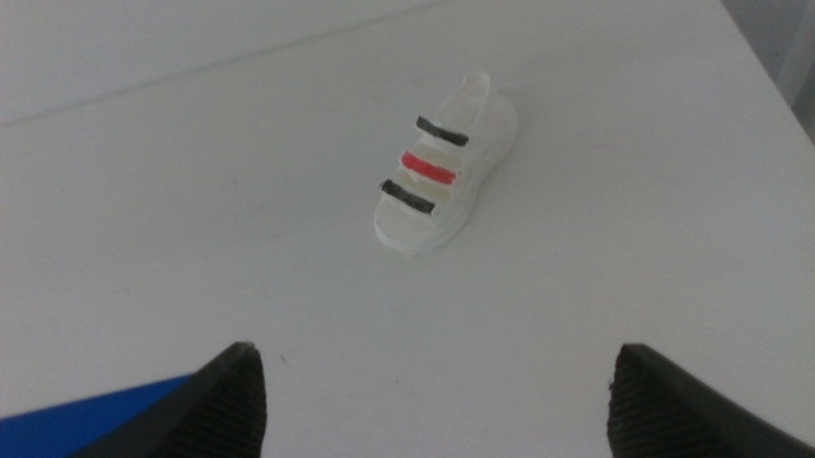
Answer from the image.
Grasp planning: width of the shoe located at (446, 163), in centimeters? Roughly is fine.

My estimate is 5 cm.

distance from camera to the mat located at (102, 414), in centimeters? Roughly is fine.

The camera is 36 cm from the mat located at (102, 414).

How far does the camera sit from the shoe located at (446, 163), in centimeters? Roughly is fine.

35 cm.

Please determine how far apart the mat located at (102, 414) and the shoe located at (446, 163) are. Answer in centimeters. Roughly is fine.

About 26 cm.

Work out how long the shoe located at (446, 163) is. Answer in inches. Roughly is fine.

That's around 5 in.

